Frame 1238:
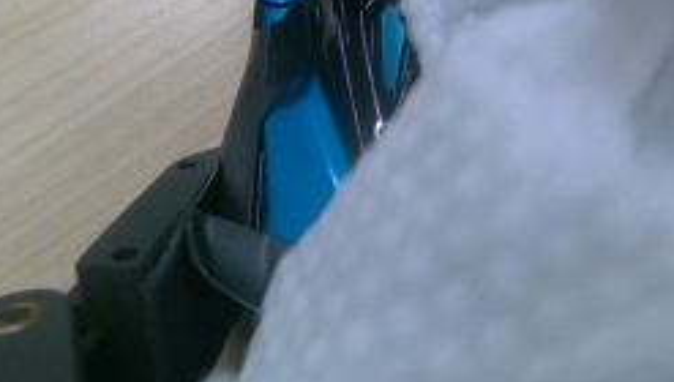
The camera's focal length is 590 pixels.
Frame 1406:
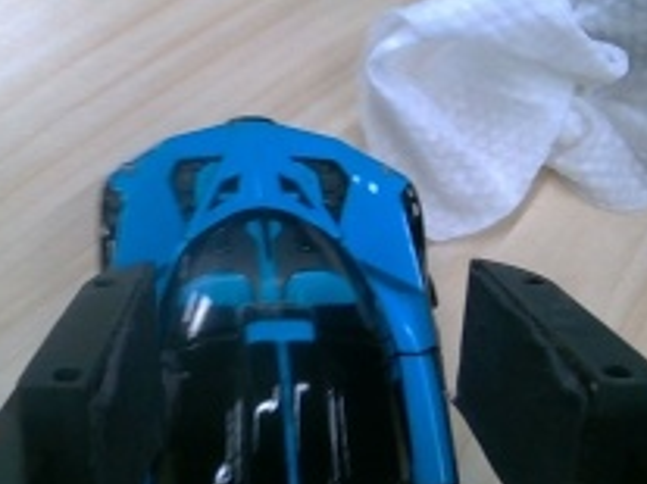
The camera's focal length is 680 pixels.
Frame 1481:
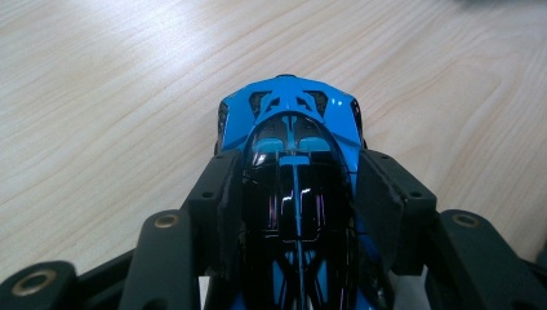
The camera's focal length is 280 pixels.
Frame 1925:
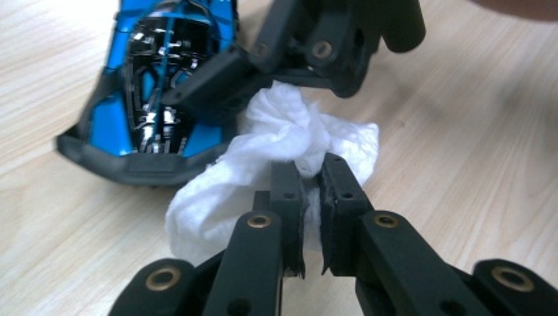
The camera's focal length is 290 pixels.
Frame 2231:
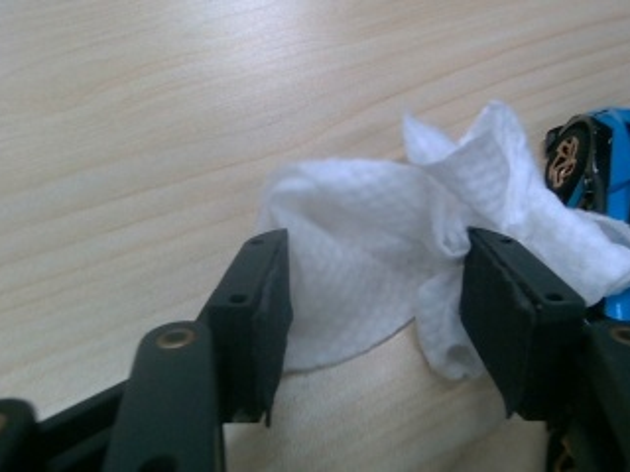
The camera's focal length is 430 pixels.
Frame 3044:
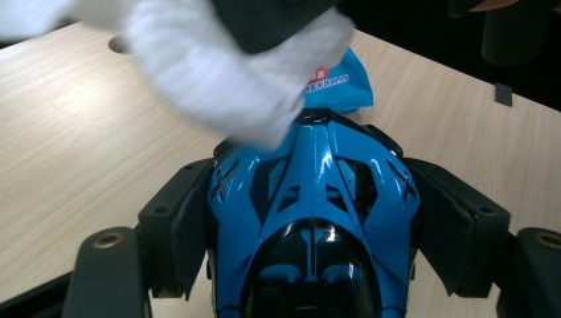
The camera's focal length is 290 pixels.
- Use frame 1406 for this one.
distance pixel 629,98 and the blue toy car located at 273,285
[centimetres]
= 11.7
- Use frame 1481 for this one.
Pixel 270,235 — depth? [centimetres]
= 8.3
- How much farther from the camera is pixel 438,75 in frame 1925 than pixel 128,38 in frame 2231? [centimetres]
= 4.4
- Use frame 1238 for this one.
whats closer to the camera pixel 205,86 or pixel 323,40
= pixel 323,40
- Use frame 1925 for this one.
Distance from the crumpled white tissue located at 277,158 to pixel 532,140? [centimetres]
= 19.5
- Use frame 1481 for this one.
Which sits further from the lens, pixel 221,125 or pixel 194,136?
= pixel 194,136
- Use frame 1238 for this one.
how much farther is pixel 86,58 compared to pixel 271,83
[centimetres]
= 4.6
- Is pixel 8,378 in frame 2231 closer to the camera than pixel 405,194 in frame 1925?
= Yep.
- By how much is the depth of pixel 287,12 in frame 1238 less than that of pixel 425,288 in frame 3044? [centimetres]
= 11.8
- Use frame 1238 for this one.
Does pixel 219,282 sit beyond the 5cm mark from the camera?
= Yep.
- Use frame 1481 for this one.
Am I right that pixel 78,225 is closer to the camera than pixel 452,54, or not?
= Yep.
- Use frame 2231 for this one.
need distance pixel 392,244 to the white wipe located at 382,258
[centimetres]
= 0.4
